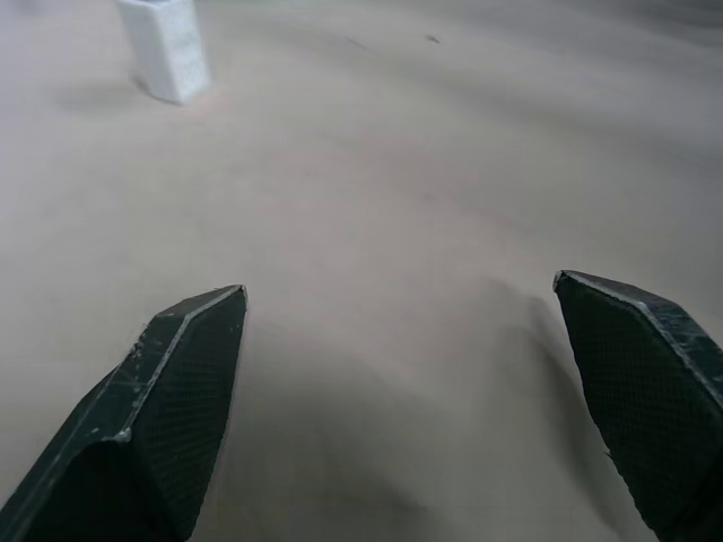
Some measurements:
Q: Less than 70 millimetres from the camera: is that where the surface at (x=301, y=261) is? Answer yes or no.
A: No.
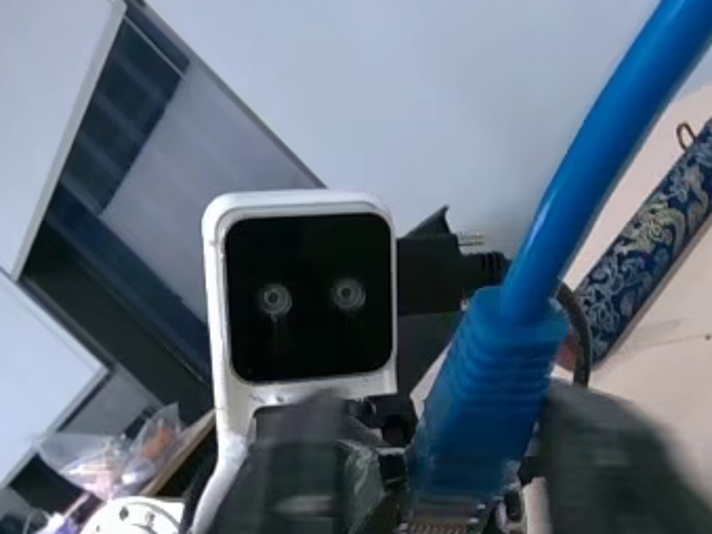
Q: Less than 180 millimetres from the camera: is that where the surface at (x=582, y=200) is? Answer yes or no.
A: Yes.
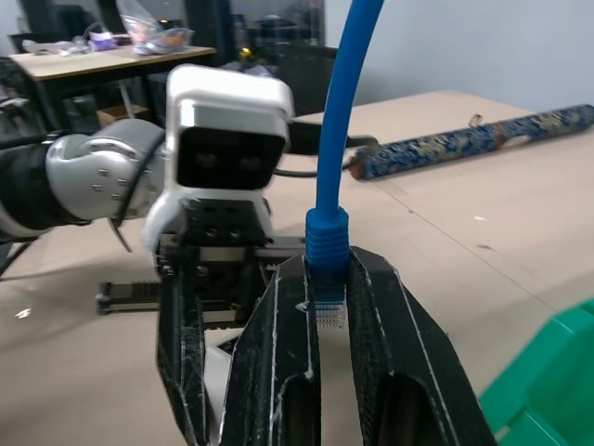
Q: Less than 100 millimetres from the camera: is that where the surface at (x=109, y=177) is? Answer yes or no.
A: No.
